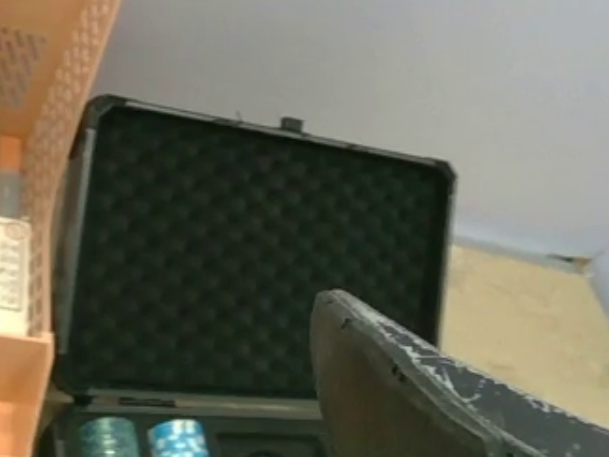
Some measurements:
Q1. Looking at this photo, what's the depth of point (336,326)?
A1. ~13.5 centimetres

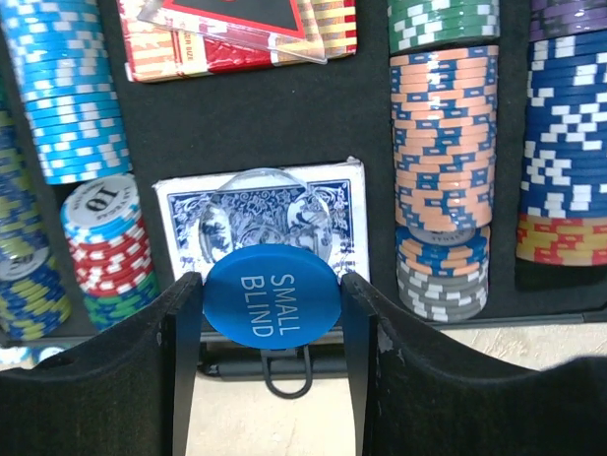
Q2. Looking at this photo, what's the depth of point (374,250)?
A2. ~19.4 centimetres

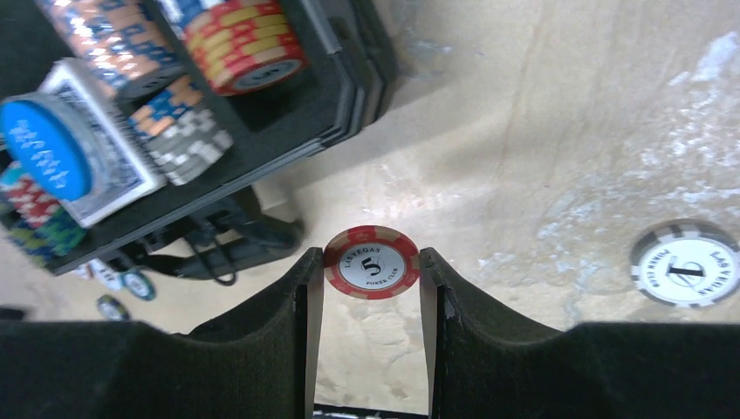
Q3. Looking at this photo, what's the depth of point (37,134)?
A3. ~17.2 centimetres

